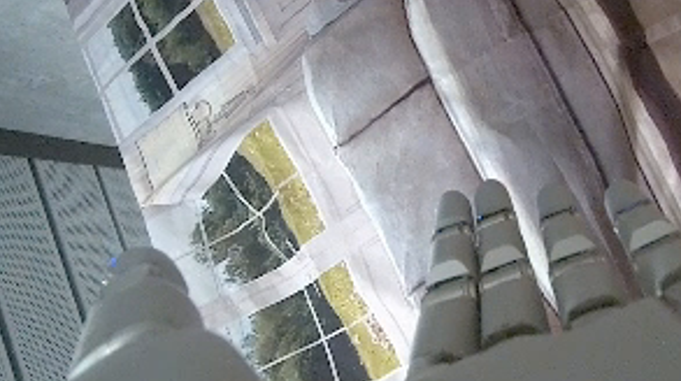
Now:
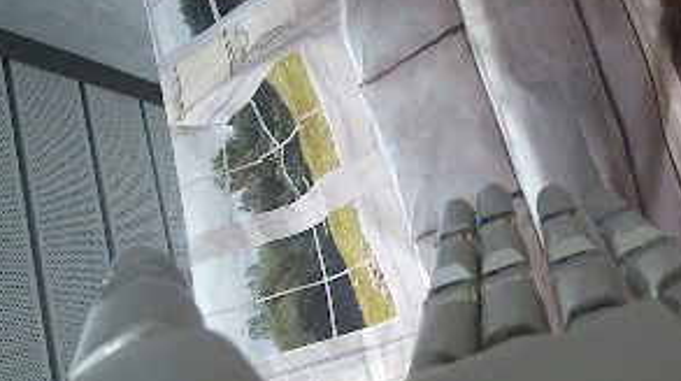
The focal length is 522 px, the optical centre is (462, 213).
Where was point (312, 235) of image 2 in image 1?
[304, 297]
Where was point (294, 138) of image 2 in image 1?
[273, 205]
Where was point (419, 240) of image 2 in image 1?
[414, 291]
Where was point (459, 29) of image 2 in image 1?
[426, 82]
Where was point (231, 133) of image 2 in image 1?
[205, 206]
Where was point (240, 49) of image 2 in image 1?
[204, 120]
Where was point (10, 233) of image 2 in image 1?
out of view
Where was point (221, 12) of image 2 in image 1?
[179, 85]
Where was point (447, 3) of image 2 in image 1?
[411, 58]
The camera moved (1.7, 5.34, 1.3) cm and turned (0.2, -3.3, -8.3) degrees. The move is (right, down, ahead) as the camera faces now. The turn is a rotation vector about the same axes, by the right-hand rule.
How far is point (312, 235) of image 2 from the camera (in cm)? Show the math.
In image 1: (304, 297)
Lens distortion: small, but non-square pixels can throw off triangulation
Depth by eye ~ 73.8 cm
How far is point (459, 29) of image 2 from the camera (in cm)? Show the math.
In image 1: (426, 82)
Lens distortion: small, but non-square pixels can throw off triangulation
Depth by eye ~ 58.7 cm
